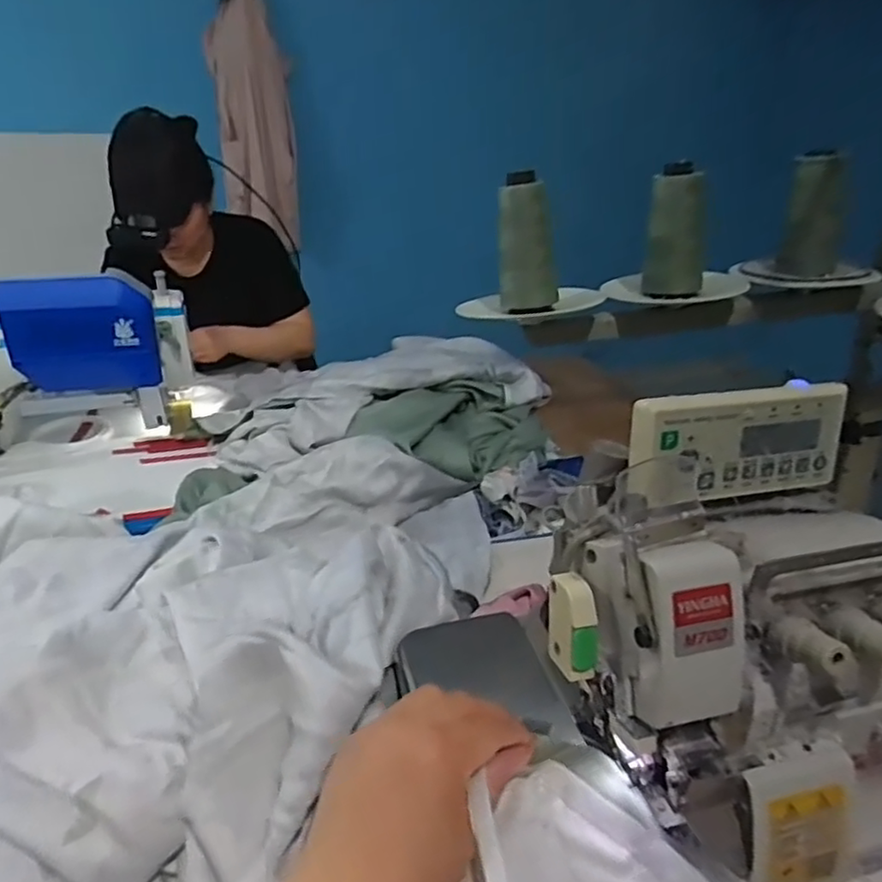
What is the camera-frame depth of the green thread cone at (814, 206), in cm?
55.3
